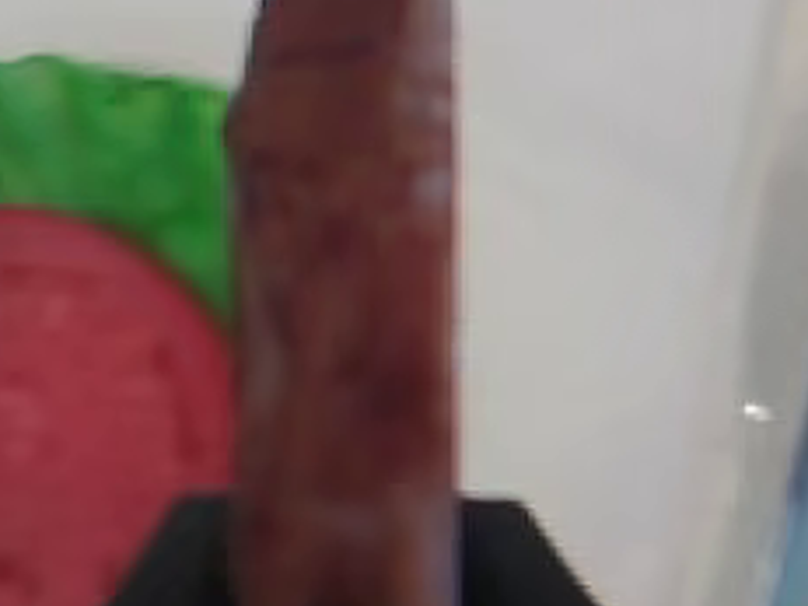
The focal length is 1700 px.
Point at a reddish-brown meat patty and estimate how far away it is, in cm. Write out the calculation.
Position in the image: (351, 281)
Edge pixels: (232, 530), (456, 530)
Size in pixels = 456 − 232 = 224 px
Real size ≈ 1.2 cm
Distance from the camera = focal length × real size / size in pixels = 1700 × 1.2 / 224 = 9.1 cm
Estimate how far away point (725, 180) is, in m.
0.302
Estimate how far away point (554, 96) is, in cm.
31.1
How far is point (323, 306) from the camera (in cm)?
9.3
